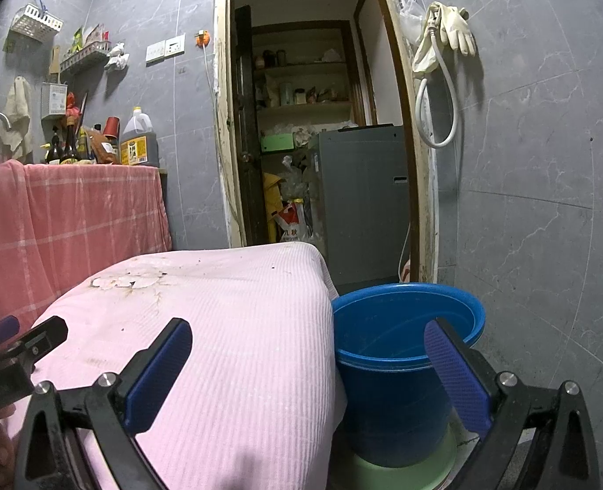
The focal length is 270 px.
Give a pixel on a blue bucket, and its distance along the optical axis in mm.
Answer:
(398, 343), 511 mm

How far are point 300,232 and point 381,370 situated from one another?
160.8 cm

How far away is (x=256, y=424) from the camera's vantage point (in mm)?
148

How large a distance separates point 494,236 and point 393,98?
1.140 metres

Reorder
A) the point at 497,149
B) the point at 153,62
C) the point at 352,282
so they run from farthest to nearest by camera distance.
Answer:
the point at 352,282
the point at 153,62
the point at 497,149

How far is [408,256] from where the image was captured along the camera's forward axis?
4.361 feet

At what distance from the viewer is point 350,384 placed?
12.30 inches

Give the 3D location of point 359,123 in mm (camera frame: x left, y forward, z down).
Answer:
(-460, 1980, -966)

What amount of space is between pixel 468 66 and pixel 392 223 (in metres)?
0.846

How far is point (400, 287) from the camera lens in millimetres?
504

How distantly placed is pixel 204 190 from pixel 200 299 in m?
0.685

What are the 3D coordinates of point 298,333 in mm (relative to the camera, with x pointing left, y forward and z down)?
(3, 249, 84)

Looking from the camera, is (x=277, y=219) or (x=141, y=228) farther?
(x=277, y=219)

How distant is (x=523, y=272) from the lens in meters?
0.555

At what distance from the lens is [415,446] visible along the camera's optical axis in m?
0.323

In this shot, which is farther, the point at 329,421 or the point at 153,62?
the point at 153,62

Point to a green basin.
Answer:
[393,480]

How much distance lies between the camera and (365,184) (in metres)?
1.262

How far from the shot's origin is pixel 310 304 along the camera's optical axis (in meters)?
0.292
